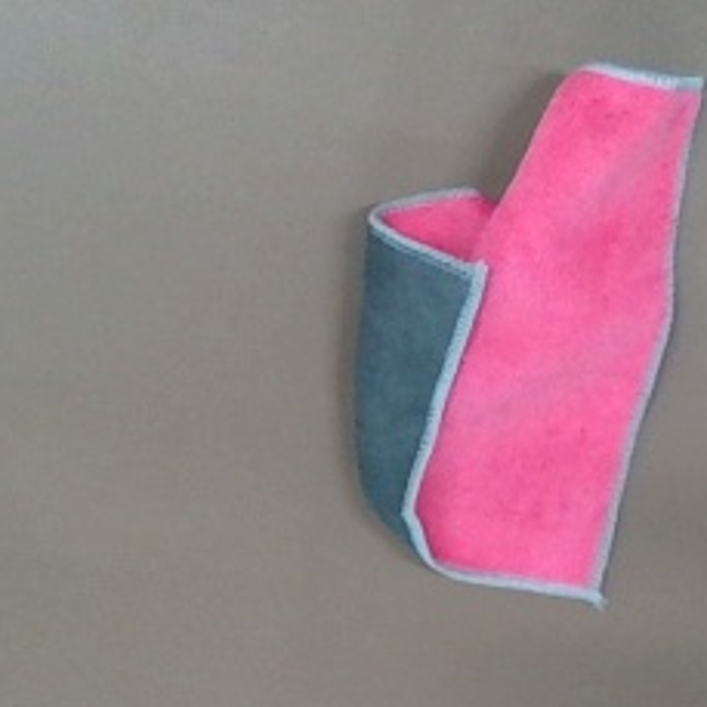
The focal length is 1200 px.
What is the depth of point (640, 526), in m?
0.55
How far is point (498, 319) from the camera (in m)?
0.51
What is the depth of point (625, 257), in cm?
51.0
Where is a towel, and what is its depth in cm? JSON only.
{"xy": [517, 313], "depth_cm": 50.8}
